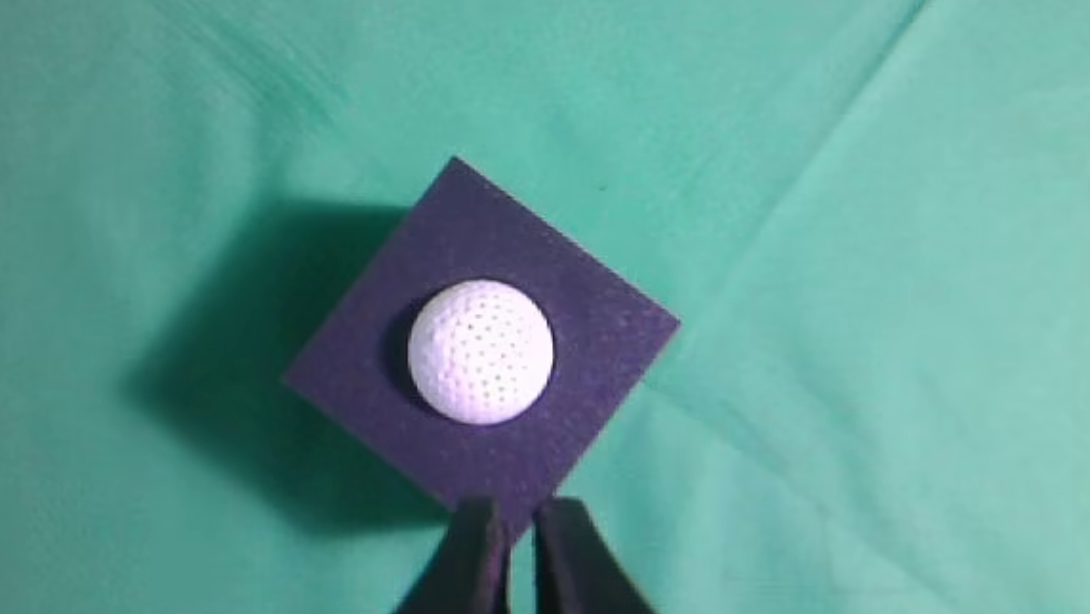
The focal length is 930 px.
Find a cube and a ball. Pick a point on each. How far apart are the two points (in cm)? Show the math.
Cube: at (574, 349), depth ≈ 25.7 cm
Ball: at (481, 353), depth ≈ 24.6 cm
Offset in the image plane ≈ 2.5 cm
Depth offset = 25.7 − 24.6 = 1.1 cm
Straight-line distance = √(offset in the image plane² + depth offset²) = √(2.5² + 1.1²) = 2.7 cm
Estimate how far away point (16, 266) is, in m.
0.35
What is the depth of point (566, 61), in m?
0.35
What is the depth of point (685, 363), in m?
0.33
